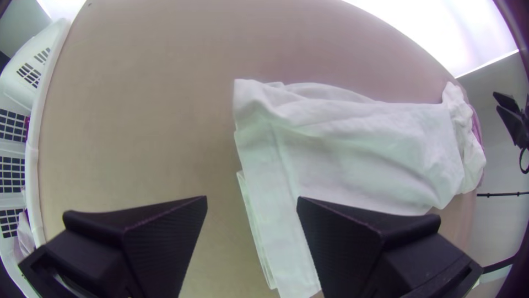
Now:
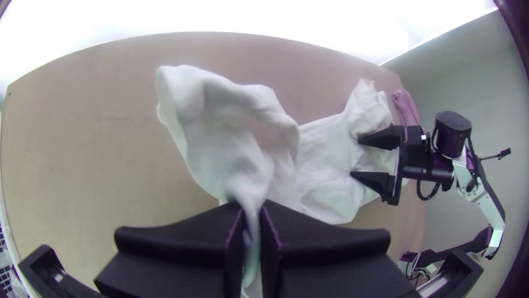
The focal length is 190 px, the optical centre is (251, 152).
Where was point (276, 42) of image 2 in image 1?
[391, 29]
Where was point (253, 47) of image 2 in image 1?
[377, 26]
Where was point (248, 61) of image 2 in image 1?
[377, 36]
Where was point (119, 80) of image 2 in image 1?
[263, 6]
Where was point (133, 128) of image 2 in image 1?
[284, 52]
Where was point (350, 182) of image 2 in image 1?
[448, 168]
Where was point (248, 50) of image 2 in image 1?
[375, 27]
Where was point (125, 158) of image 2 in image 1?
[273, 79]
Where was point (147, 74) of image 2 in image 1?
[295, 11]
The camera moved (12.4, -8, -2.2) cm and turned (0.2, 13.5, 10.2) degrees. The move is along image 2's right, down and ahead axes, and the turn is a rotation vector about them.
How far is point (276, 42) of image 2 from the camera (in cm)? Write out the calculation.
Same point in image 1: (391, 29)
Lens distortion: too large to triangulate
Estimated depth ≈ 32.1 cm
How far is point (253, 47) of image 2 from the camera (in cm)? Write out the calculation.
Same point in image 1: (377, 26)
Lens distortion: too large to triangulate
Estimated depth ≈ 29.8 cm
